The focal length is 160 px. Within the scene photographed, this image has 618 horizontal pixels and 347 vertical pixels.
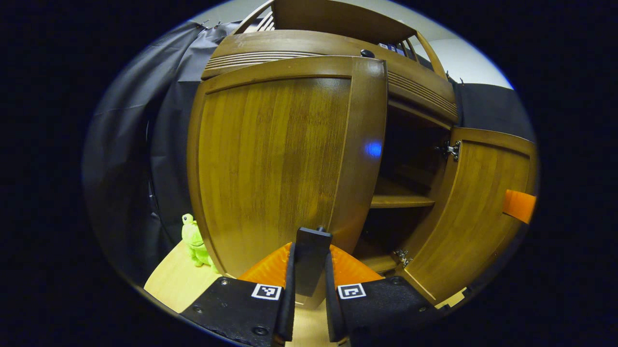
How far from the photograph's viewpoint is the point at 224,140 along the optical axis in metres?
0.175

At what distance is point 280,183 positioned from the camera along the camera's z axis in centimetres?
16.0

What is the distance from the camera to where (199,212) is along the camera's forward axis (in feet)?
0.742

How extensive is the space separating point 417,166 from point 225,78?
50.6cm

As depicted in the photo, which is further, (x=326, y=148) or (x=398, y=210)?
(x=398, y=210)

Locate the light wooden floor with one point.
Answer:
(174, 284)

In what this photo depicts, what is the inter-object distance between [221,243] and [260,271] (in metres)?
0.213

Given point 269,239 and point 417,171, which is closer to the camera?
point 269,239

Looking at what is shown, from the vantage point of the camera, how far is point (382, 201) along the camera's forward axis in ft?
0.928

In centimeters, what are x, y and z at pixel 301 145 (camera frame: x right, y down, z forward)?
(-0.6, -3.2, 14.4)

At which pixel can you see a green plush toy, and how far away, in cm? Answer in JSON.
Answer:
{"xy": [194, 241], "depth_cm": 34.0}

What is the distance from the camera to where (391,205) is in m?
0.272

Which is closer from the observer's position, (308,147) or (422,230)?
(308,147)

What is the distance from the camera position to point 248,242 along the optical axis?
0.202 m

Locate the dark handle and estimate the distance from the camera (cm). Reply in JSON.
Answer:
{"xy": [313, 250], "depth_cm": 11.7}

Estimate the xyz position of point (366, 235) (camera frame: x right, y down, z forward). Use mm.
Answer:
(255, 297, 592)

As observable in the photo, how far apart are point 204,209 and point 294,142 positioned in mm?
211

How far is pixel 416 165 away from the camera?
0.377 metres

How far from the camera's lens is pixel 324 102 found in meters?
0.126

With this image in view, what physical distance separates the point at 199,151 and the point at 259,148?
120 mm
